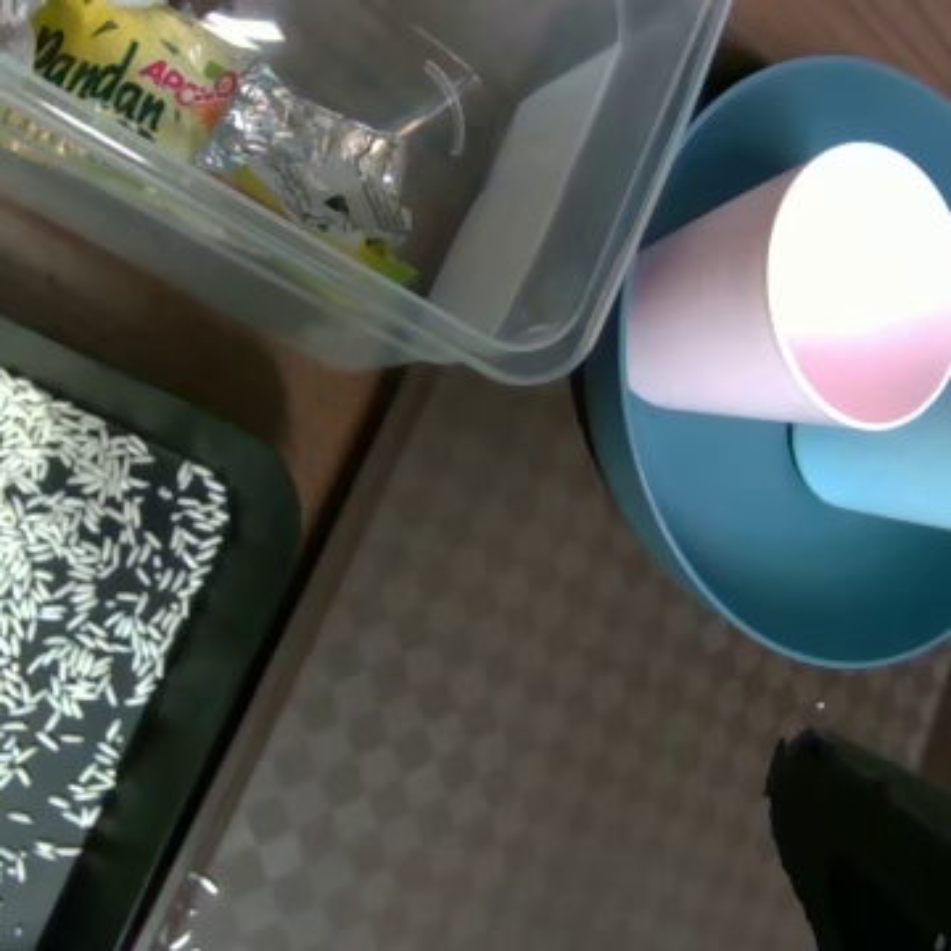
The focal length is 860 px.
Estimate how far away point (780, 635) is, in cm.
28.0
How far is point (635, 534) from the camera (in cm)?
30.8
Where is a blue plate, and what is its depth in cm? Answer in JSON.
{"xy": [844, 585], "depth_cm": 31.8}
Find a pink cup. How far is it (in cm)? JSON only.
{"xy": [762, 313], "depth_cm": 22.8}
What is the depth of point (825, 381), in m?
0.257
